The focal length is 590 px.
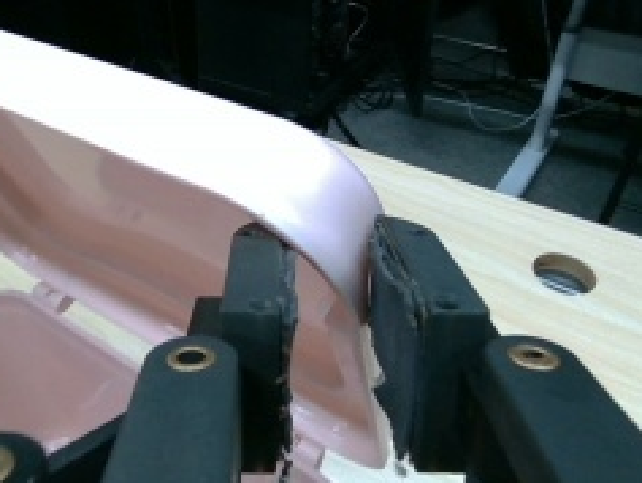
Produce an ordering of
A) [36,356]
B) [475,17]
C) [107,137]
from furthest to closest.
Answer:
[475,17], [36,356], [107,137]

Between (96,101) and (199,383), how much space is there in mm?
60

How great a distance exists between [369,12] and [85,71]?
2110 millimetres

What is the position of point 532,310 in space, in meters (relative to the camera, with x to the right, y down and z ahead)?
(0.162, 0.053, 0.469)

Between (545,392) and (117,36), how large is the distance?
69.99 inches

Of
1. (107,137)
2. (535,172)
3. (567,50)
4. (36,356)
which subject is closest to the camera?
(107,137)

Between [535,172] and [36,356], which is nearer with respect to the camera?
[36,356]

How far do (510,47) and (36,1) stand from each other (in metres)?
1.526

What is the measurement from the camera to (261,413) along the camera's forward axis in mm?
74

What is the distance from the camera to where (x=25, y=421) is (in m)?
0.339

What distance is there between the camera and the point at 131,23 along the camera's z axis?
1.554 m

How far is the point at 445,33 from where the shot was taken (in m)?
2.255

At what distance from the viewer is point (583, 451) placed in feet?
0.182

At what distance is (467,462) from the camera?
0.257 feet

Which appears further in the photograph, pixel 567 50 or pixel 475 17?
pixel 475 17

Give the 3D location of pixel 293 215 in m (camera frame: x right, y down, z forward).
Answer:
(-0.004, -0.004, 0.092)

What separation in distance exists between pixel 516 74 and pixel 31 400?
2108mm

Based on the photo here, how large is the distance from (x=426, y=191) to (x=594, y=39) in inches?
48.18

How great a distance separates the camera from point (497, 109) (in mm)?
2021

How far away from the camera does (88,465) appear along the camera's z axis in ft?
0.207

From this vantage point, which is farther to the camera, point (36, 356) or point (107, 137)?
point (36, 356)

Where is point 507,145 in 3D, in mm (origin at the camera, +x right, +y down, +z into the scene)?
(573, -299, 1859)

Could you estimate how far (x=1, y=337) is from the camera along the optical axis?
0.294 meters
